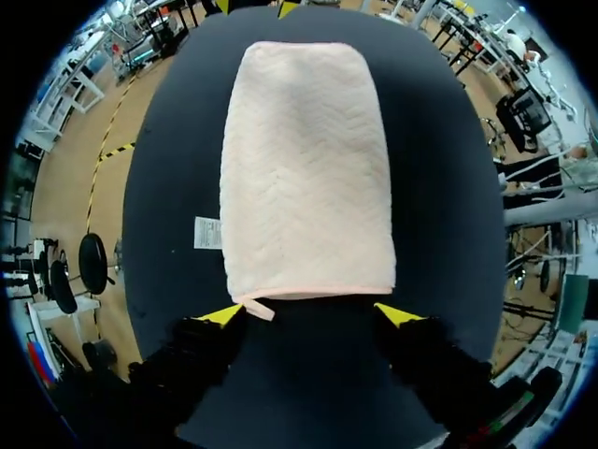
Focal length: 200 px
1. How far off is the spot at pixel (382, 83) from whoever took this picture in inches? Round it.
Its depth is about 9 inches.
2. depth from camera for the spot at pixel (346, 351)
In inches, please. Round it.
Its depth is about 8 inches.
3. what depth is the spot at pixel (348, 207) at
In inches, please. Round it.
I'd say 7 inches.
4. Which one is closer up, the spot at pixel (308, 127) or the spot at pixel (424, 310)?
That would be the spot at pixel (308, 127).
